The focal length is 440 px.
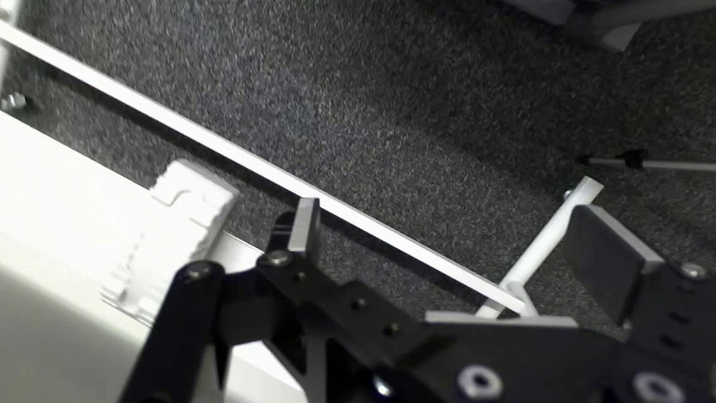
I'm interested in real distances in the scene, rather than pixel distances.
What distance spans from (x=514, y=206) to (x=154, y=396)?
41.02 inches

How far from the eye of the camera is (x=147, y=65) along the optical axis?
1031 millimetres

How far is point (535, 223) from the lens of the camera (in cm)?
104.6

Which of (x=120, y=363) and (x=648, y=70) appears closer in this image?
(x=120, y=363)

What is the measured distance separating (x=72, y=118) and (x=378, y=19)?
808 millimetres

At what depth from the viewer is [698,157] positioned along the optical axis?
97.8 centimetres

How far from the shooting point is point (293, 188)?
0.869m

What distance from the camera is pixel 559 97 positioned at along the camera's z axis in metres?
0.967

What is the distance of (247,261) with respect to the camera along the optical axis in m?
0.391

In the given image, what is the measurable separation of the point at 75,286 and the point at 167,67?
564mm

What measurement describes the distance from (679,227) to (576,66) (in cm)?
43.1

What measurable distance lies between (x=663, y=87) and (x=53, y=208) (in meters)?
1.093

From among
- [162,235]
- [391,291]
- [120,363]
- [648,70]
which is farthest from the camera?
[391,291]

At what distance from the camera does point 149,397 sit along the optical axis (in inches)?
2.99

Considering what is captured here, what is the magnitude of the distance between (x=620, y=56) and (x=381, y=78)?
1.605ft

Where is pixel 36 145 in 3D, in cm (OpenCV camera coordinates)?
(-28.9, -5.0, 37.8)

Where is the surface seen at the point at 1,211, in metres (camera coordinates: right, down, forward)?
(-0.329, 0.009, 0.386)

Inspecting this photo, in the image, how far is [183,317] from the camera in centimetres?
9.8

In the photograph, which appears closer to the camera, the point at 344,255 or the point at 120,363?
the point at 120,363

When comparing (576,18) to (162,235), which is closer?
(162,235)

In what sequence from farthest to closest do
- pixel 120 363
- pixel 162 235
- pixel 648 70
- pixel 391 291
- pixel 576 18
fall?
pixel 391 291, pixel 648 70, pixel 576 18, pixel 120 363, pixel 162 235

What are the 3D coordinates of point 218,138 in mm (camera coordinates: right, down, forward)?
(-278, -125, 858)

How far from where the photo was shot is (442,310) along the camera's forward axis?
113.2 centimetres
